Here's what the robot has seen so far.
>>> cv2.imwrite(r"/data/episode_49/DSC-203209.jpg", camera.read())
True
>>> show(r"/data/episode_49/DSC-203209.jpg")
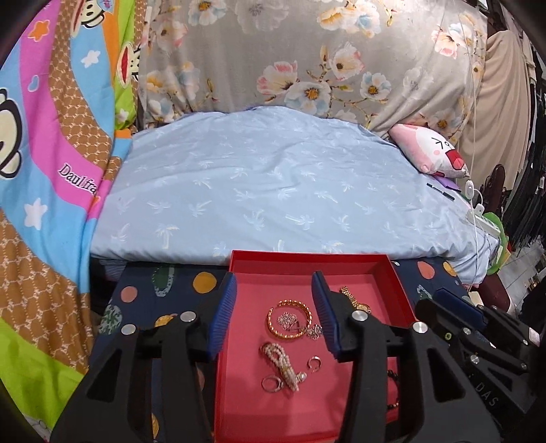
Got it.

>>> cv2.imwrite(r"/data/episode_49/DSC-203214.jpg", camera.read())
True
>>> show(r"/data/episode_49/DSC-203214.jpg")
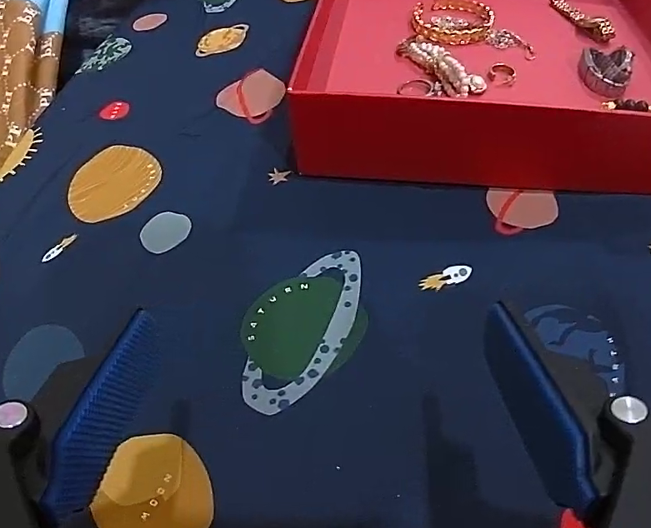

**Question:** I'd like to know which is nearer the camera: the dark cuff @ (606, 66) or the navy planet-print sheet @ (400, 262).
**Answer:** The navy planet-print sheet

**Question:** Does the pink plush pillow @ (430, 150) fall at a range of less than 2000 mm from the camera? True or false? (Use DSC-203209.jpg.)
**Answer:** True

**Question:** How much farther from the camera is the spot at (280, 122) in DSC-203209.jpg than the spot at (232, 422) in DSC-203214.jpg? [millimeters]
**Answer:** 663 mm

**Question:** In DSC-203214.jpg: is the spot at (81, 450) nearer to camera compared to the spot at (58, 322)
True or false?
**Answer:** True

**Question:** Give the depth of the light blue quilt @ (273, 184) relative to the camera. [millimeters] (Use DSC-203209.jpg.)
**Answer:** 456 mm

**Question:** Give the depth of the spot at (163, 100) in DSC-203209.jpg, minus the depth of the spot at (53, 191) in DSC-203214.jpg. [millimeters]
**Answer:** 534 mm

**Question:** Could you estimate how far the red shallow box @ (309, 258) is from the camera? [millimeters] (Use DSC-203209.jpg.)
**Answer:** 295 mm

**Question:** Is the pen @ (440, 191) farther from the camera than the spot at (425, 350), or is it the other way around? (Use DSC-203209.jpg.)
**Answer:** The pen @ (440, 191)

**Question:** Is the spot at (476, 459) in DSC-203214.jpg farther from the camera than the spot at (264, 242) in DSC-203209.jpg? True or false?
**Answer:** False

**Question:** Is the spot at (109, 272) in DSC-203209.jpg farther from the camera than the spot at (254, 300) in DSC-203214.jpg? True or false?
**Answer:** True

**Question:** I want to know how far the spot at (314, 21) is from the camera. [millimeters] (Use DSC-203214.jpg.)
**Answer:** 240 mm

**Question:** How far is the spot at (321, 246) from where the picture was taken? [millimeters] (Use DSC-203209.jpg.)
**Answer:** 326 mm

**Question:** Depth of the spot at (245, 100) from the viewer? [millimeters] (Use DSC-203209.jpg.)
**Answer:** 869 mm

